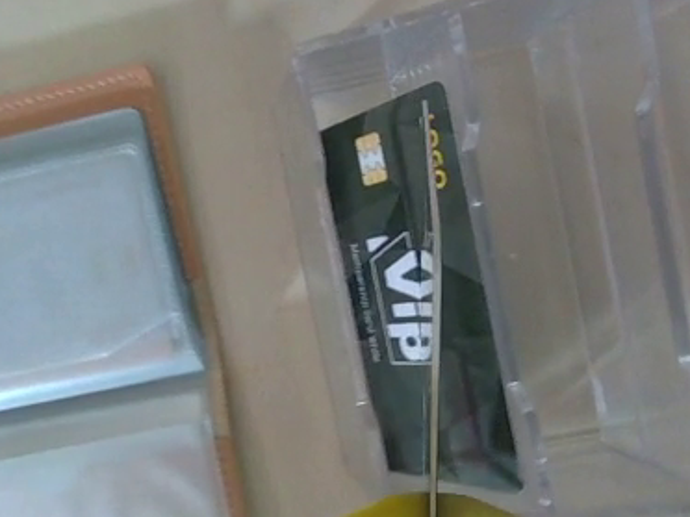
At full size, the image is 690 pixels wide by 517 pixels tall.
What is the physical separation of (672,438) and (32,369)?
6.59 inches

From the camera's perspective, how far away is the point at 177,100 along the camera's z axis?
0.201m

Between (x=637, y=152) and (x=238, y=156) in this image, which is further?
(x=238, y=156)

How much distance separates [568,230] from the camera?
0.182 m

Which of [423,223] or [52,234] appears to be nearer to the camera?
[423,223]

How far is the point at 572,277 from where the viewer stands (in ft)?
0.600

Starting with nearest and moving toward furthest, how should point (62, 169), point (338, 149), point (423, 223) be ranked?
point (423, 223), point (338, 149), point (62, 169)

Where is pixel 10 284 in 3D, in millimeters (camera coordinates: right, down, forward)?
(-86, 7, 198)

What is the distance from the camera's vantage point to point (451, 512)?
83 millimetres

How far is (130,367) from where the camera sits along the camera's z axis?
19.3 centimetres

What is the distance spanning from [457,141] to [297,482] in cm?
11.0

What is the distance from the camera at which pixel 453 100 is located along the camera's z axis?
0.139 meters

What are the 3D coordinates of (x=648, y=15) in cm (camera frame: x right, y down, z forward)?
(7.6, -6.1, 17.5)

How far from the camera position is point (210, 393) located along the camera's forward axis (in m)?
0.202

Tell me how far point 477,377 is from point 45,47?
0.148 meters

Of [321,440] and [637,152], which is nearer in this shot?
[637,152]

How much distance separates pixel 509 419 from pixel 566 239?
61 mm

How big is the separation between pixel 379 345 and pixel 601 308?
0.060 m

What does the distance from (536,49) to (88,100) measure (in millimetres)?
118

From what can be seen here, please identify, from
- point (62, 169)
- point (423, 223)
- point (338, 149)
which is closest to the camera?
point (423, 223)

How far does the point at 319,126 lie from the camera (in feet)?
0.635

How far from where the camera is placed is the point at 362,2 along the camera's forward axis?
0.621 feet

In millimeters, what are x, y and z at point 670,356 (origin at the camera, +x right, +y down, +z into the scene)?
(84, 25, 179)
